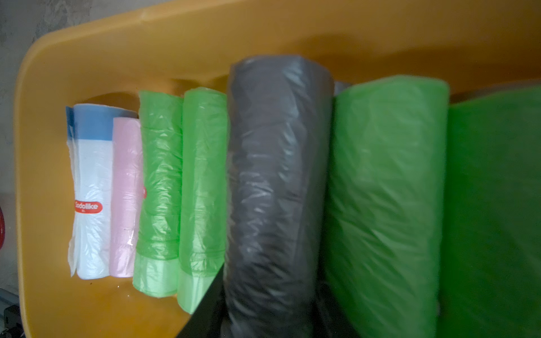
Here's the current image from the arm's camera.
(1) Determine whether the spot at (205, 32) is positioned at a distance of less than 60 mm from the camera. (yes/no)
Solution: no
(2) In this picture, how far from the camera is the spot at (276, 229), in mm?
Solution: ~70 mm
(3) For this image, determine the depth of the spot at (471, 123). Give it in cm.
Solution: ~6.3 cm
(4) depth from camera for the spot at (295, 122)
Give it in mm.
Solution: ~71 mm
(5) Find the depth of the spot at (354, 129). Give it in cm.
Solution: ~7.1 cm
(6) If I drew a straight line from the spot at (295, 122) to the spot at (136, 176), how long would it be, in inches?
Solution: ~6.1 in
